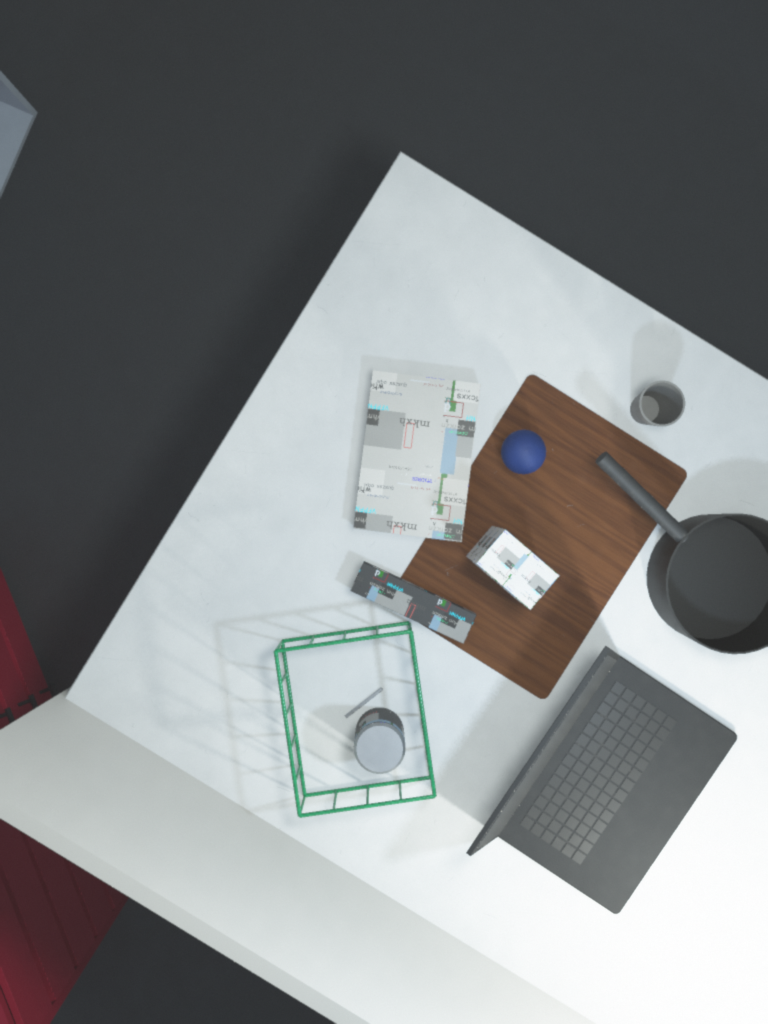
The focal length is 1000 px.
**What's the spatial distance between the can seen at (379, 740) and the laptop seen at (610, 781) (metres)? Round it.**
0.4

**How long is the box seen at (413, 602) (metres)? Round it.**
0.2

